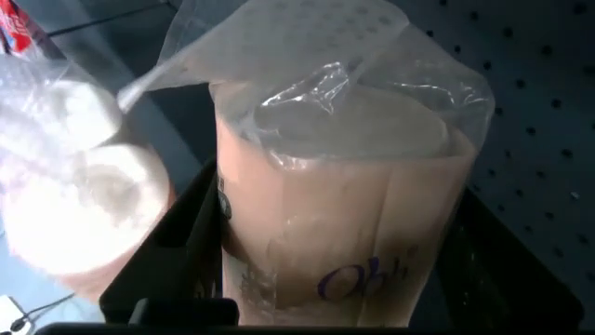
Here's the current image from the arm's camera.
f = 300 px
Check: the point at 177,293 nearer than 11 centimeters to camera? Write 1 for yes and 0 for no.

1

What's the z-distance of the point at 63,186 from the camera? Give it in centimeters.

approx. 17.2 centimeters

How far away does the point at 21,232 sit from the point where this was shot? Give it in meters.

approx. 0.158 meters

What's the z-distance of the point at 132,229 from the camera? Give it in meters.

approx. 0.161 meters

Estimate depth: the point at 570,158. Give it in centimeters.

approx. 22.8 centimeters

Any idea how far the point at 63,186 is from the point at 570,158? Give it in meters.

approx. 0.339 meters

